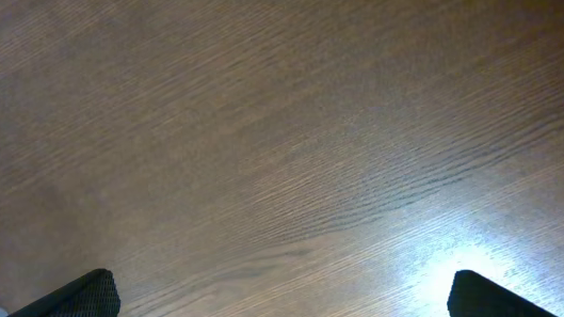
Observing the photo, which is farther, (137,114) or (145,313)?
(145,313)

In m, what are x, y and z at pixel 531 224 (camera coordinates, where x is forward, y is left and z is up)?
(0.324, -0.236, -0.063)

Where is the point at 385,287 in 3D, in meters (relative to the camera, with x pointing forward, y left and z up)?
(0.336, -0.101, -0.126)

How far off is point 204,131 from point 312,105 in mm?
103

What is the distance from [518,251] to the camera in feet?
1.075

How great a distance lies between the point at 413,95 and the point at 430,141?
0.148 ft

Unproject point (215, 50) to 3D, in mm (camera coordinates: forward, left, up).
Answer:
(313, 60, 97)

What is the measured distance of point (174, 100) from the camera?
0.319 m

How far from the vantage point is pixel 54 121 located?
1.064 ft

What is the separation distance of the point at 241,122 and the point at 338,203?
118 millimetres

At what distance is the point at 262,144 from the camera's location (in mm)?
322

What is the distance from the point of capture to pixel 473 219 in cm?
32.5

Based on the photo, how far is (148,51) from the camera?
314mm

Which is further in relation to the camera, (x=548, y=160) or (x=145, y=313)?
(x=145, y=313)

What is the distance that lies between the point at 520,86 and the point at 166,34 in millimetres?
322

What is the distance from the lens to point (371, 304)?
338 mm

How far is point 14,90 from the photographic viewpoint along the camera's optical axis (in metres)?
0.322

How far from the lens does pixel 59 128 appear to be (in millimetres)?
325

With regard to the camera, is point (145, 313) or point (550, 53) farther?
point (145, 313)

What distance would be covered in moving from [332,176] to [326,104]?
67 millimetres

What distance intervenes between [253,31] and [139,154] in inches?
6.12
